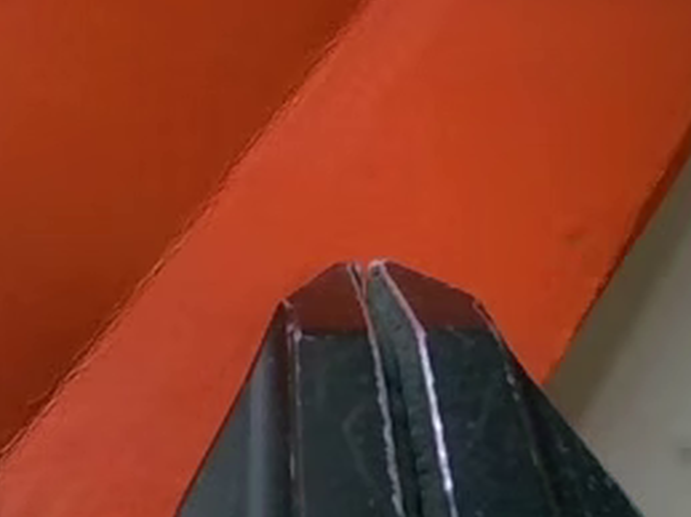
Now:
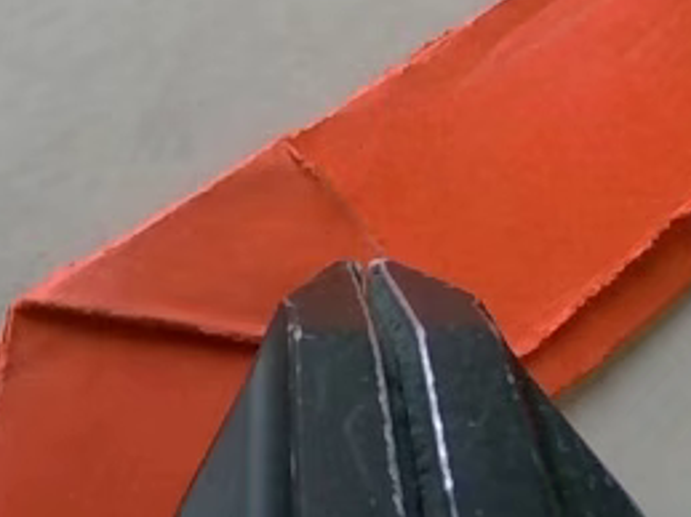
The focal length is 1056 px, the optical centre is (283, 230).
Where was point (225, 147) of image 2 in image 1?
out of view
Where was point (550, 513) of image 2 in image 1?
on the gripper
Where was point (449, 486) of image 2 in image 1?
on the gripper
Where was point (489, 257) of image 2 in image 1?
out of view
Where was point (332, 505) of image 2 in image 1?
on the gripper
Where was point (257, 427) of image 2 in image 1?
on the gripper
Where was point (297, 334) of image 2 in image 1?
on the gripper
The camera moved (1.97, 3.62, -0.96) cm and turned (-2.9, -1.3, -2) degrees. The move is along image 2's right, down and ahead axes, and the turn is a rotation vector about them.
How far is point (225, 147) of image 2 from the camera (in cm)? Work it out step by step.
Match in image 1: out of view, so can't triangulate
Depth by eye: about 11.6 cm
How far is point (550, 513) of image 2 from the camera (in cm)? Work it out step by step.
Match in image 1: it moves with the camera, so can't triangulate
Depth by eye: about 6.3 cm
